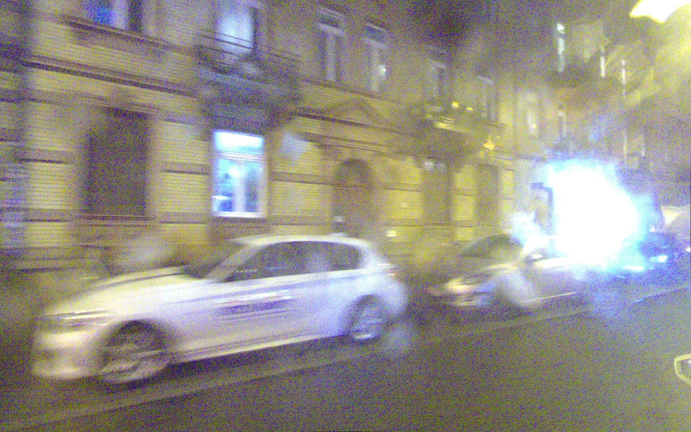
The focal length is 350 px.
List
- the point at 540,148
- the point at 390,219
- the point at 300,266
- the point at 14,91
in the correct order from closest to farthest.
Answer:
1. the point at 300,266
2. the point at 14,91
3. the point at 390,219
4. the point at 540,148

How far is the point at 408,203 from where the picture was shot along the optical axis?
36.7 ft

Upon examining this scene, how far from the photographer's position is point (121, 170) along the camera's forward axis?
737 centimetres

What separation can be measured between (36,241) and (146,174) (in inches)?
87.1

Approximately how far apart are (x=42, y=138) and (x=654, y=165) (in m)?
28.0

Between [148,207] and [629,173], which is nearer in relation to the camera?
[148,207]

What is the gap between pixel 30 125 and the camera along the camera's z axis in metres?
6.52

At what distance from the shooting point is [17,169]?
6.42m

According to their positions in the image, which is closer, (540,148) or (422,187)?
(422,187)

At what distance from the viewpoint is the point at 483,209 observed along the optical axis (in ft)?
43.7

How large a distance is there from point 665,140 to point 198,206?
1086 inches

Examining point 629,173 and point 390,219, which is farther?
point 629,173

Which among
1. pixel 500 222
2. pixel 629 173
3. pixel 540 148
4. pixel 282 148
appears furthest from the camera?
pixel 629 173

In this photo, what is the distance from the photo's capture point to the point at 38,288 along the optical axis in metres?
6.38

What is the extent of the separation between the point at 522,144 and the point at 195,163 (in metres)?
12.4

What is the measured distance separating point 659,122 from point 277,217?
2483cm

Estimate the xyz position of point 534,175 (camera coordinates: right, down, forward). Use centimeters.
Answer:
(715, -160, 1356)

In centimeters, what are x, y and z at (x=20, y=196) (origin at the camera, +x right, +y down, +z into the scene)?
(-596, -39, 645)

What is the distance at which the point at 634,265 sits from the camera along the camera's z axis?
10.5 m

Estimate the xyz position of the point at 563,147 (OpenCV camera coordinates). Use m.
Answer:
(9.02, -2.85, 14.80)

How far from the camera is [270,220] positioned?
884cm

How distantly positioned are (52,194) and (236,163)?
3561 mm

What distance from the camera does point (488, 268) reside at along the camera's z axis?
6.10 m
